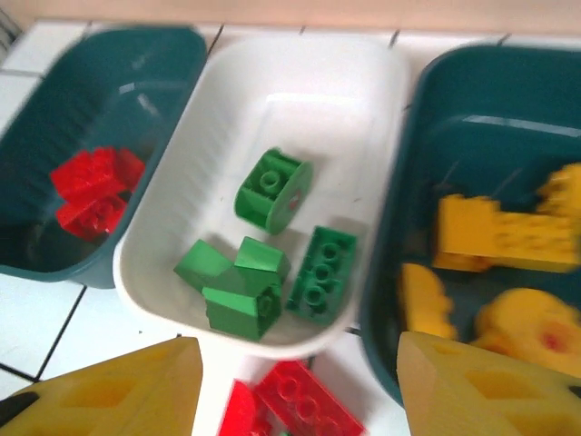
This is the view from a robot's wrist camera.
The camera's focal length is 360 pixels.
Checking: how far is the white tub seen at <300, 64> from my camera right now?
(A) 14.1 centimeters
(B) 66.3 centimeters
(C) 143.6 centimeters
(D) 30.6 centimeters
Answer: (D)
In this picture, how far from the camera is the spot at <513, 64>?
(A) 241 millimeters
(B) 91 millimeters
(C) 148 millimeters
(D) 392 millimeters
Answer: (A)
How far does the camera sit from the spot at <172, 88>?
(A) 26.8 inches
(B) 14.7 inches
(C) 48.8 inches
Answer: (B)
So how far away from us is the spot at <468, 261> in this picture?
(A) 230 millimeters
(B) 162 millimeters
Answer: (A)
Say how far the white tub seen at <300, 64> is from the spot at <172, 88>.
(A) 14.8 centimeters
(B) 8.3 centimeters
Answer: (A)
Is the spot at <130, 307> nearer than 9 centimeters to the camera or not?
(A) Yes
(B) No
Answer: (B)
